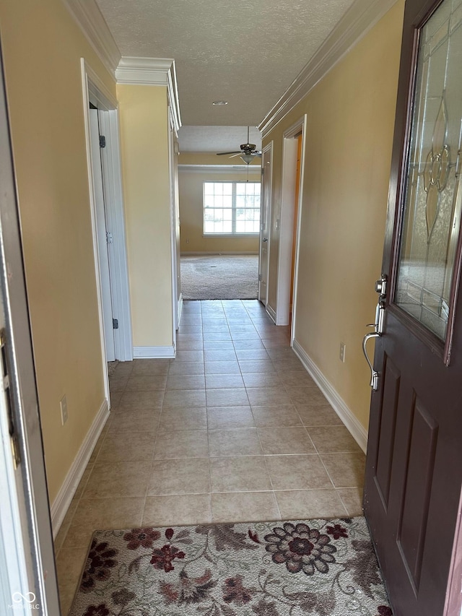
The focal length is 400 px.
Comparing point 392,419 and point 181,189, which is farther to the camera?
point 181,189

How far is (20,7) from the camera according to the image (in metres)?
1.42

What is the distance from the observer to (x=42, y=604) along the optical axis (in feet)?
2.47

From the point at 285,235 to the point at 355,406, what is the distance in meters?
2.50

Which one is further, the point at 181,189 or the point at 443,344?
the point at 181,189

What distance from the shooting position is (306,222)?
3.55 m

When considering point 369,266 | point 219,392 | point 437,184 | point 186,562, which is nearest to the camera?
point 437,184

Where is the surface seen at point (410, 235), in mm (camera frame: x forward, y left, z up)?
(1428, -634, 258)

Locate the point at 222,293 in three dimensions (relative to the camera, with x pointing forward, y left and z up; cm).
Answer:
(653, 13, 23)

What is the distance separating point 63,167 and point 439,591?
2068mm

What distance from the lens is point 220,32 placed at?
100.0 inches

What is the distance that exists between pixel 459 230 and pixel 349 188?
5.68 feet

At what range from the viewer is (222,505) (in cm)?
188

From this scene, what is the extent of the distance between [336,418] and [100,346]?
162cm

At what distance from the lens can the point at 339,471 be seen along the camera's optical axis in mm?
2133

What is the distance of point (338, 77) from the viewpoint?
8.87 feet

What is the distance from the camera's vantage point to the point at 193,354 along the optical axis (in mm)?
3814

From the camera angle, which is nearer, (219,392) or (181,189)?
(219,392)

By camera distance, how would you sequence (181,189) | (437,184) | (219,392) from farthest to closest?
(181,189), (219,392), (437,184)

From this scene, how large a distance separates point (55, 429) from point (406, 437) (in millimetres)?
1420

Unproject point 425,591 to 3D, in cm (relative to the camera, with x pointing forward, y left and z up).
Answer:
(109, -52, -76)

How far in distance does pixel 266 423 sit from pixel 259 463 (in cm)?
43

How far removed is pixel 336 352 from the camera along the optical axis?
2822 mm
